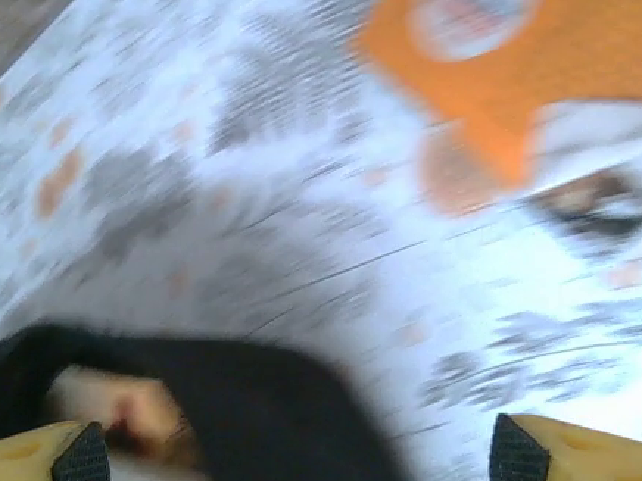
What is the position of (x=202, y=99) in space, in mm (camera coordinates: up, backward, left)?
(90, -362, 76)

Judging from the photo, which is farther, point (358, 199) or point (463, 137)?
point (358, 199)

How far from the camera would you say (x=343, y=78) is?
11.65 inches

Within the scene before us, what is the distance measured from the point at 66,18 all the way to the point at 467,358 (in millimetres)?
435

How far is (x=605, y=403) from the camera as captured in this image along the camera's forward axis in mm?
215

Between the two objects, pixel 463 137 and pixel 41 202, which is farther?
pixel 41 202

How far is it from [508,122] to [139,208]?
0.26 metres

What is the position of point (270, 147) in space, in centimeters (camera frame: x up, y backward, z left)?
(5.3, -32.4, 2.9)

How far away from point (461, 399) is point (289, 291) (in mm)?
105

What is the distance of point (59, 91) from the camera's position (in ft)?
1.56

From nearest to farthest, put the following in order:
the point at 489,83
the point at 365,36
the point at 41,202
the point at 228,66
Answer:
1. the point at 489,83
2. the point at 365,36
3. the point at 228,66
4. the point at 41,202

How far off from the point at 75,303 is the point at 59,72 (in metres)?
0.20

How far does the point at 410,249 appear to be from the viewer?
26.7 cm

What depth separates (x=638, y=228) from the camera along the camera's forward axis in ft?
0.67

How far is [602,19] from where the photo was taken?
213 mm

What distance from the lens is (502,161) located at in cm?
23.5

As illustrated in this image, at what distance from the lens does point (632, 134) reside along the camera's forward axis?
204 millimetres

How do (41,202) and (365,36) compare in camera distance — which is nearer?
(365,36)

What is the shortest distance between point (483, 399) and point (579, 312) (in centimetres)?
5.3

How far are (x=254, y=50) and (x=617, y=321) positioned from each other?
0.783 ft

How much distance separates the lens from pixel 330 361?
290 mm

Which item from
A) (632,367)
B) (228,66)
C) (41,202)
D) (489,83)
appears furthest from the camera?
(41,202)

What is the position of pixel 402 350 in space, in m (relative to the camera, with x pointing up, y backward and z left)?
(-0.050, -0.266, -0.037)
